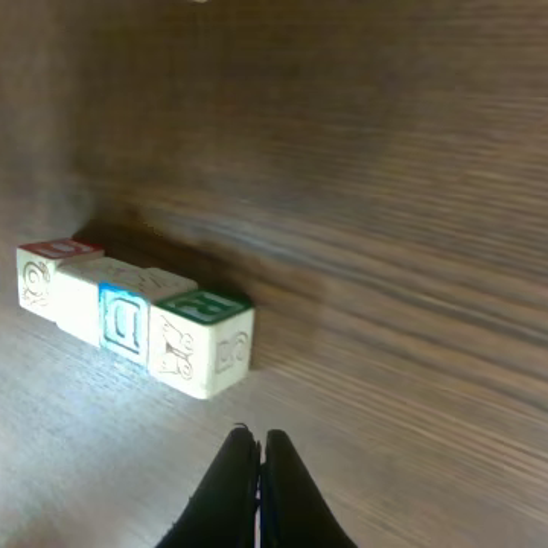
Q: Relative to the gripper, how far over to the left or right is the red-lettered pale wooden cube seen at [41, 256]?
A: Left: 98 millimeters.
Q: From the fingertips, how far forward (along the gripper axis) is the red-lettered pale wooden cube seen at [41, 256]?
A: 133 millimeters.
